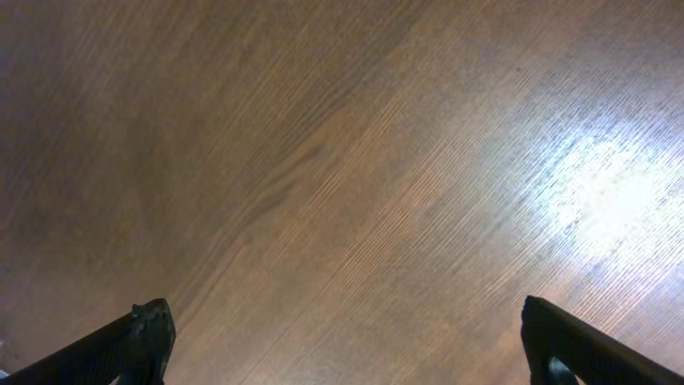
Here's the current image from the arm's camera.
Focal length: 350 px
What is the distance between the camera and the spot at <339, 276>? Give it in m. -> roughly 0.292 m
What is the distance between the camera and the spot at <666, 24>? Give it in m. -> roughly 0.248 m
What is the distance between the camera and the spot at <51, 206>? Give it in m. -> roughly 0.292 m
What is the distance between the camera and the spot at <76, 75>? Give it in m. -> roughly 0.273 m
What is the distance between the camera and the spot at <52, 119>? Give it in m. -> roughly 0.280 m
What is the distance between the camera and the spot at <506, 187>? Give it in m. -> roughly 0.273 m
